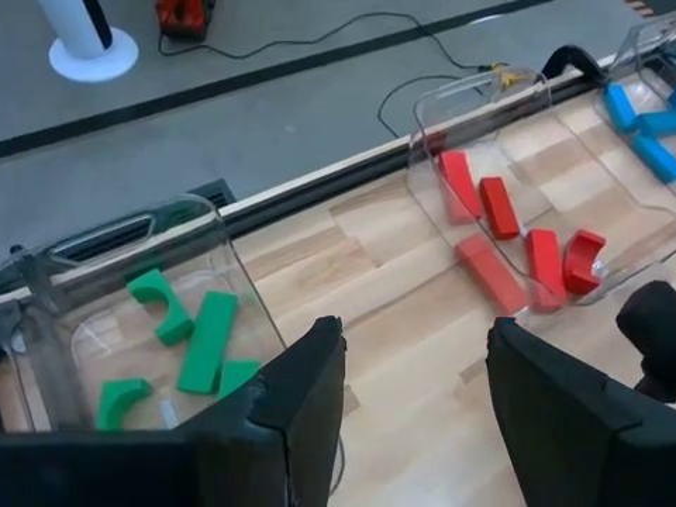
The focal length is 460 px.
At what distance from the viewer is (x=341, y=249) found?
18.92 inches

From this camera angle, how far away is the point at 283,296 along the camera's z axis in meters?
0.453

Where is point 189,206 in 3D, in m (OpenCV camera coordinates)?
(-0.140, -0.045, 0.447)

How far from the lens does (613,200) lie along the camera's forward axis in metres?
0.535

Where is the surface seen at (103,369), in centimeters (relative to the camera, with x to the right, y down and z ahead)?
(-20.3, 10.1, 41.1)

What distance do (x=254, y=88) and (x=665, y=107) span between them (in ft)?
4.764

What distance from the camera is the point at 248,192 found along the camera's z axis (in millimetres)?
1527

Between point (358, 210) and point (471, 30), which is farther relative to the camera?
point (471, 30)

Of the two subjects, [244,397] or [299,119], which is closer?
[244,397]

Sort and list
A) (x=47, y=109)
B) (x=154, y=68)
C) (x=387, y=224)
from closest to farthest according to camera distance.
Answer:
(x=387, y=224), (x=47, y=109), (x=154, y=68)

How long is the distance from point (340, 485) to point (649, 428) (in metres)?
0.365

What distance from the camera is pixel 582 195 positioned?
21.09 inches

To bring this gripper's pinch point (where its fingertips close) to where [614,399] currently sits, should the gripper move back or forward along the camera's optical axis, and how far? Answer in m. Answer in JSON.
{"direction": "back", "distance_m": 0.045}

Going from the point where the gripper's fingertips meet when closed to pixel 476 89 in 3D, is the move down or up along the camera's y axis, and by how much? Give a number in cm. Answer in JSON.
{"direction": "up", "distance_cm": 19.7}

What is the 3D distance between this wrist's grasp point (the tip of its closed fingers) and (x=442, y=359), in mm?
341

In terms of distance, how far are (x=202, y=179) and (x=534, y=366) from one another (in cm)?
156.3

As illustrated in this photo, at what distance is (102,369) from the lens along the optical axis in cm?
41.1

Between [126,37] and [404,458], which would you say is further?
[126,37]

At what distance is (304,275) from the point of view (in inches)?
18.31

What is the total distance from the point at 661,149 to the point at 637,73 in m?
0.166

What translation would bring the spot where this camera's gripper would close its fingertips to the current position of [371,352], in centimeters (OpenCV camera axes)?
(1.3, 7.4, 32.2)

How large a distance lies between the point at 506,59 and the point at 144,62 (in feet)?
4.863

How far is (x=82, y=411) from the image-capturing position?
1.267ft

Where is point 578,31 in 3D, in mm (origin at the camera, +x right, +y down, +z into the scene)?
(1144, -1059, 2080)

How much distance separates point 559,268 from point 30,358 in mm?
499

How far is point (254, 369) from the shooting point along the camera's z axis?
1.279 feet

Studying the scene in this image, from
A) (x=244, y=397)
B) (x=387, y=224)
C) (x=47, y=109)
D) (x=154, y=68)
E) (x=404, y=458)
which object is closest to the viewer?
(x=244, y=397)
